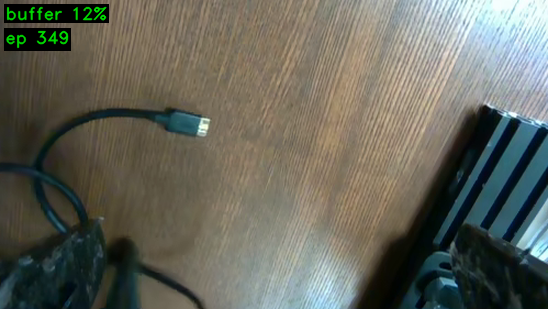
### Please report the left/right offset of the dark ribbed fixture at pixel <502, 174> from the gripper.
14.8 centimetres to the right.

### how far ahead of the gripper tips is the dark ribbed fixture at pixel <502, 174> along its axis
12.8 centimetres.

